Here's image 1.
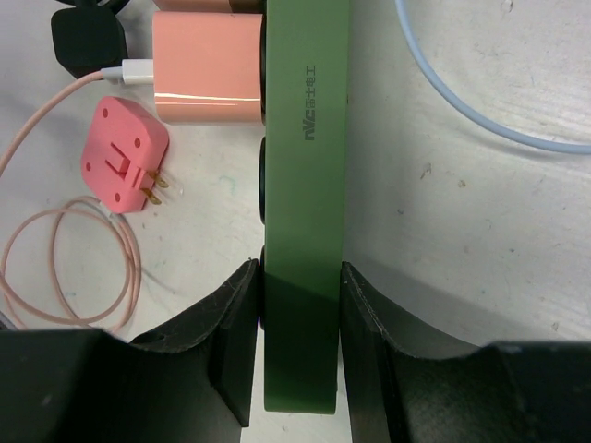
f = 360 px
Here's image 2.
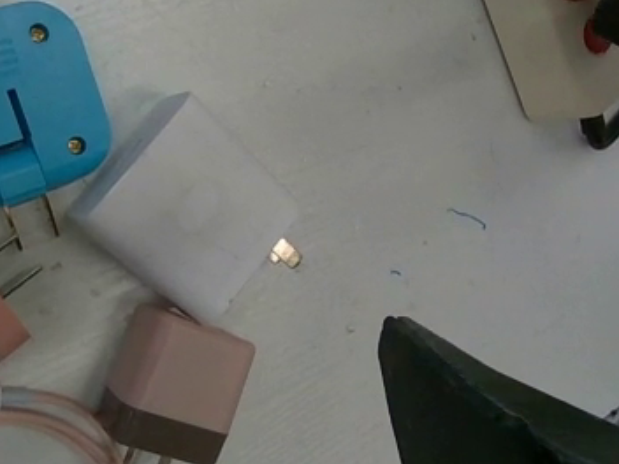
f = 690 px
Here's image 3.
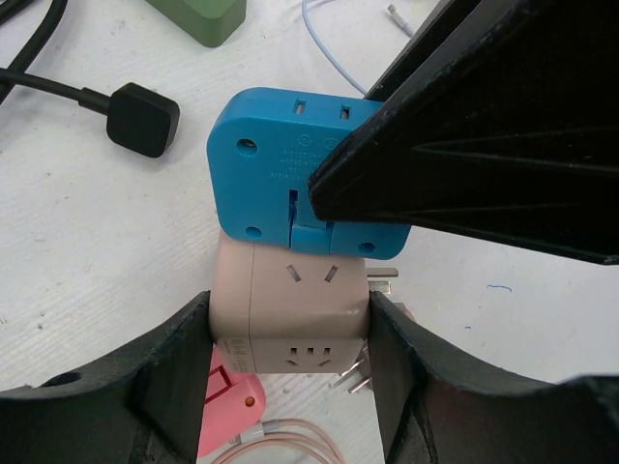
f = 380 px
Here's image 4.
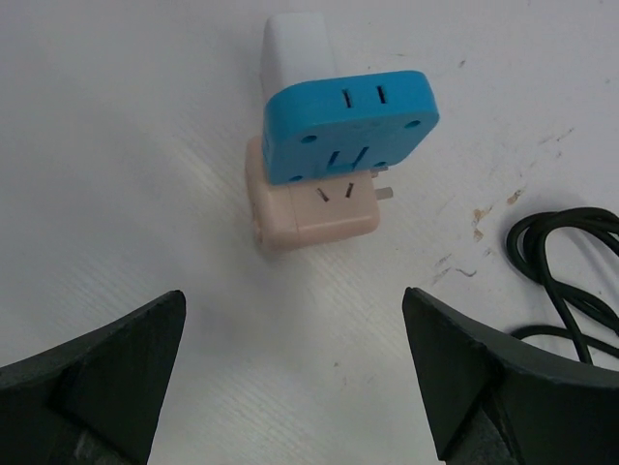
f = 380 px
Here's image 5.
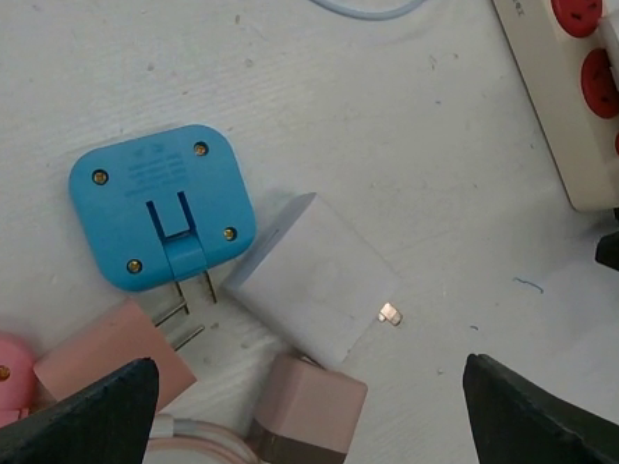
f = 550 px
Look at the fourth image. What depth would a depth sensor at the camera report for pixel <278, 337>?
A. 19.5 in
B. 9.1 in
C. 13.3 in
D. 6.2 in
B
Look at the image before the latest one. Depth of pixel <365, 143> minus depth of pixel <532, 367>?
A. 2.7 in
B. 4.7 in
A
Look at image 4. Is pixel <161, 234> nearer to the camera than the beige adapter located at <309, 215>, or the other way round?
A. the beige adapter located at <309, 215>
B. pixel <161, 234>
A
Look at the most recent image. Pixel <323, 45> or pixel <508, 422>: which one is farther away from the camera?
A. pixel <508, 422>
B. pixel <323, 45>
B
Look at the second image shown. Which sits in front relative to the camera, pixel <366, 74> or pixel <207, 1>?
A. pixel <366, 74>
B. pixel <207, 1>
B
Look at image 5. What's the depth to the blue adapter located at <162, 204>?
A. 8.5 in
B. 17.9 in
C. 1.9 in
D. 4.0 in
A
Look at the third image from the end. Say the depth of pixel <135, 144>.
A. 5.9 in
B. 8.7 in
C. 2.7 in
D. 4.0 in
B
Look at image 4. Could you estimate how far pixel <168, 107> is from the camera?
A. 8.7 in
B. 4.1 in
A
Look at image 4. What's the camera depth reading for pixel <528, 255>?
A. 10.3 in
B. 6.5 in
A
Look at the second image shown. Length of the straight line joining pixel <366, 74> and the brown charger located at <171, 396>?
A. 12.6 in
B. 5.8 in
B
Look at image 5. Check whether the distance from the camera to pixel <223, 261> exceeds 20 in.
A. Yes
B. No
B
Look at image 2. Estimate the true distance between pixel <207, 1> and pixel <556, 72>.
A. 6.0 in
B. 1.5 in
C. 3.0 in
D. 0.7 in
A
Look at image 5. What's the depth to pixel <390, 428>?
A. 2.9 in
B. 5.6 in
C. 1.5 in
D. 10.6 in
D
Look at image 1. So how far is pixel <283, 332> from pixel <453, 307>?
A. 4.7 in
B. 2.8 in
B
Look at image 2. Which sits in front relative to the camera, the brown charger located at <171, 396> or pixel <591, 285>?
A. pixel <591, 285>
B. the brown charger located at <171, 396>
B
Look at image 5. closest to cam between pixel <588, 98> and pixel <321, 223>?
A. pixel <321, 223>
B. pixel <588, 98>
A
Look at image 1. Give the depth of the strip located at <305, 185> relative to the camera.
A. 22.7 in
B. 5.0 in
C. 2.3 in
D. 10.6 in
B
